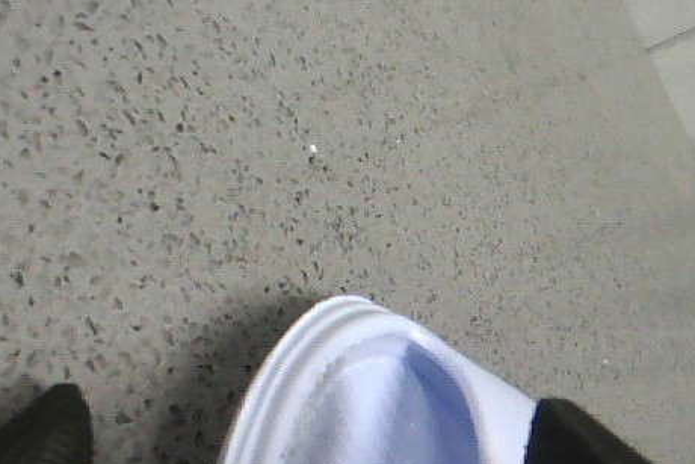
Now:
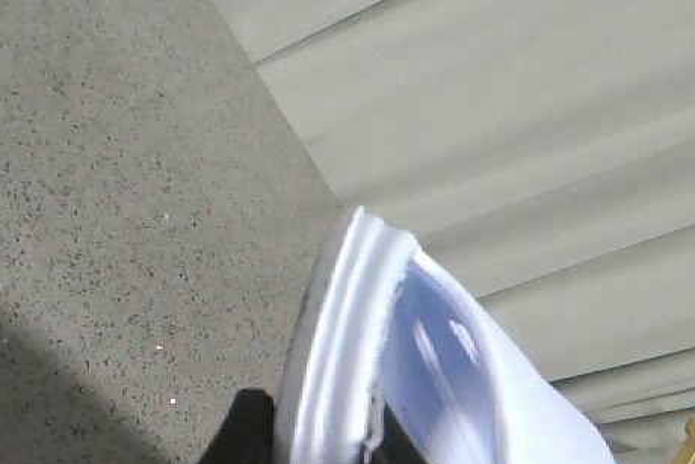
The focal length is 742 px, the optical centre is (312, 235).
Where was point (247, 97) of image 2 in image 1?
[644, 86]
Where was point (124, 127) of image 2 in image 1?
[558, 113]
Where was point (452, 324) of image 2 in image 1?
moved
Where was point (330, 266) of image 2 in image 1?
moved
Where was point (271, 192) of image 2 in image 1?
[671, 194]
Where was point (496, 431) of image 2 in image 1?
moved
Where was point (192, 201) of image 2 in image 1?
[613, 199]
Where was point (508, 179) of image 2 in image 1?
out of view
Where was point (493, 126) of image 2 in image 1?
out of view
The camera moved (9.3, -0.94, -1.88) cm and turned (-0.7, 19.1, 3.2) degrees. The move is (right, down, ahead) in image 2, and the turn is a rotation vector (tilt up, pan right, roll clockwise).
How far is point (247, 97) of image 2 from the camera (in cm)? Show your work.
Same point in image 1: (644, 86)
Lens distortion: small
With the camera's turn undone = (644, 86) rotated by (0.7, -19.1, -3.2) degrees = (369, 79)
Parallax in x = 369 - 247 = 122 px
Pixels from centre = 369 - 312 = 57 px
Depth = (focal length * move right - pixels from centre * move ahead) / parallax = (742 * 9.3 - 57 * (-1.88)) / 122 = (6900.6 - (-107.16)) / 122 = 7007.76 / 122 = 57.4 cm
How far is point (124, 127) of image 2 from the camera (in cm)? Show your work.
Same point in image 1: (558, 113)
Lens distortion: small
With the camera's turn undone = (558, 113) rotated by (0.7, -19.1, -3.2) degrees = (296, 104)
Parallax in x = 296 - 124 = 172 px
Pixels from centre = 296 - 312 = -16 px
Depth = (focal length * move right - pixels from centre * move ahead) / parallax = (742 * 9.3 - (-16) * (-1.88)) / 172 = (6900.6 - 30.08) / 172 = 6870.52 / 172 = 39.9 cm
